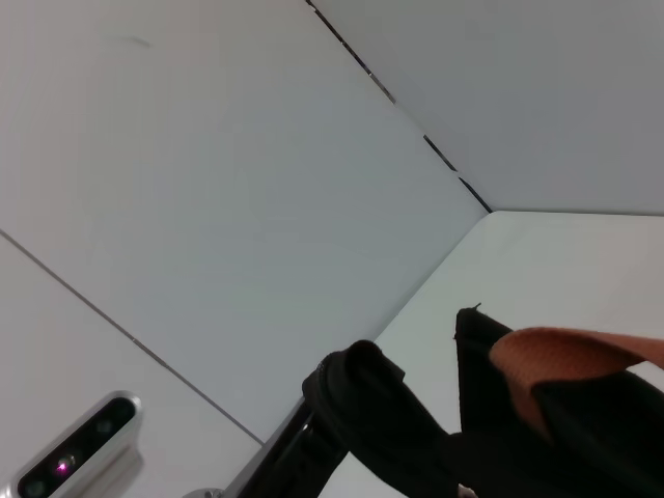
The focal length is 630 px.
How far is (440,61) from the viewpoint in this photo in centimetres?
59.9

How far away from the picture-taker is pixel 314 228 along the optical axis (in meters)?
0.725

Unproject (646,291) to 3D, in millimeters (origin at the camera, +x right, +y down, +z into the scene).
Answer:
(233, 31, 481)

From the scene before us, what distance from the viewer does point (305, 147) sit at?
71.1cm

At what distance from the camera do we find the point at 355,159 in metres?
0.730

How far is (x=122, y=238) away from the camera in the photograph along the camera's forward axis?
26.09 inches

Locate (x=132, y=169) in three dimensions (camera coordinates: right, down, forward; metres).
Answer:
(-0.215, -0.084, 0.658)

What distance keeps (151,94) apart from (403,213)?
312 millimetres

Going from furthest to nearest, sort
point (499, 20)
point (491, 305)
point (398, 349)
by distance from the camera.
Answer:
point (398, 349), point (491, 305), point (499, 20)

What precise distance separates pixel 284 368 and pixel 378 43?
377mm

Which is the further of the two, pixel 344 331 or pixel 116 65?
pixel 344 331

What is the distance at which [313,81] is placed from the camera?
705mm

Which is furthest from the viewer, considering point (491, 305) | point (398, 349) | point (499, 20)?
point (398, 349)

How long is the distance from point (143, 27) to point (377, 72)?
25.1 cm

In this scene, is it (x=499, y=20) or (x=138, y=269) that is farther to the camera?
(x=138, y=269)

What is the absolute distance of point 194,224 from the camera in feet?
2.242

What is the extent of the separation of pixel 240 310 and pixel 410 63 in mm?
324

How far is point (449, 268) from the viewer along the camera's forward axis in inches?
29.34

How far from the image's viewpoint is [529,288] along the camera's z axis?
1.950 feet

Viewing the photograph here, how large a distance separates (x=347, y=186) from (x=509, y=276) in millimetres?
215

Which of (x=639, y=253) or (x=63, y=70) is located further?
(x=63, y=70)

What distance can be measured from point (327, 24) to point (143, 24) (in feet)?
0.639

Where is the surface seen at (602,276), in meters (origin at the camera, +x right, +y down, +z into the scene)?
(0.220, 0.022, 0.530)
